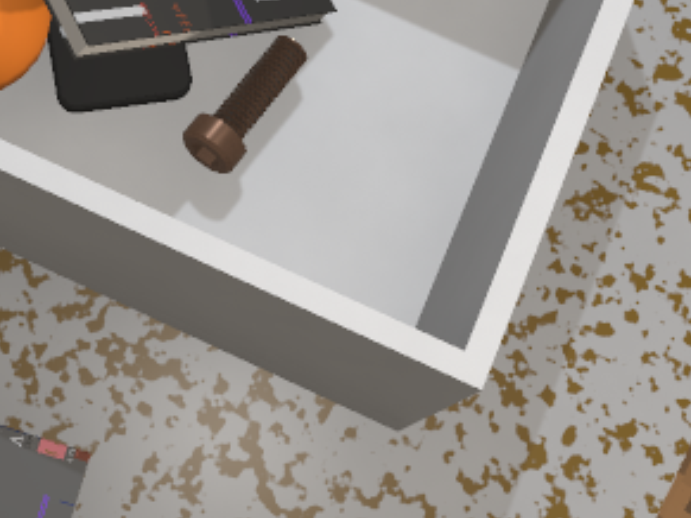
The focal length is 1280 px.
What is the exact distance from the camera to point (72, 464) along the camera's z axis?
1.873 ft

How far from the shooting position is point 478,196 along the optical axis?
65.7 cm

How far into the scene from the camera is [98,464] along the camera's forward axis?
1.975 feet

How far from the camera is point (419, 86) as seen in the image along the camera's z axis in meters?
0.69

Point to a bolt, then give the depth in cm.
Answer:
(243, 108), 64.0 cm

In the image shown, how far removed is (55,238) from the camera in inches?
22.32

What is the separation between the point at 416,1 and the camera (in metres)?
0.70
